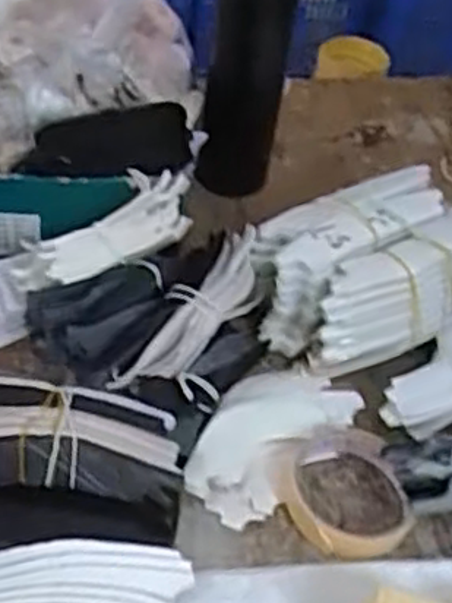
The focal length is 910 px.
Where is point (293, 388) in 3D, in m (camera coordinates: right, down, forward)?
(0.049, 0.064, 0.670)

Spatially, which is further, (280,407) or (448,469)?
(280,407)

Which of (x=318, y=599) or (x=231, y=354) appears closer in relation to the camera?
(x=318, y=599)

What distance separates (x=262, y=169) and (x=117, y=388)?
0.28m

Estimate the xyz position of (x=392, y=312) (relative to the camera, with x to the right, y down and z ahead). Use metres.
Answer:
(0.118, 0.008, 0.660)

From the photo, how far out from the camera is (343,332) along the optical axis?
65.7 centimetres

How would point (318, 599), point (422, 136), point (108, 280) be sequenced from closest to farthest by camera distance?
point (318, 599) → point (108, 280) → point (422, 136)

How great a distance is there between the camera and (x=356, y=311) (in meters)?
0.65

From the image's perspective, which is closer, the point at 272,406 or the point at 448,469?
the point at 448,469

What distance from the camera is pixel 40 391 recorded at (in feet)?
1.90

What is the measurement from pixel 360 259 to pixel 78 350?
0.22m

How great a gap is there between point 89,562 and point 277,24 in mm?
429

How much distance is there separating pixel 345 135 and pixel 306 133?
1.55 inches

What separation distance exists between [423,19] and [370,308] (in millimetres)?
1597

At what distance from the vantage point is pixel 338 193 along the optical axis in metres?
0.73

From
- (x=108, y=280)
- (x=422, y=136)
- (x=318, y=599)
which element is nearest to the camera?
(x=318, y=599)

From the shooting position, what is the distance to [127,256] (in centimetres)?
64.0

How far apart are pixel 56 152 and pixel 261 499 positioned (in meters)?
0.29

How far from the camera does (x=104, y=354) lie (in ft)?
2.07

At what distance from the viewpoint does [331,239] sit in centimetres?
67.5

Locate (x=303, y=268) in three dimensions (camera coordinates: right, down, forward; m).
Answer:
(0.055, -0.023, 0.659)

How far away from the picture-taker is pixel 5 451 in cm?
54.2

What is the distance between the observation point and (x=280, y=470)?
614mm
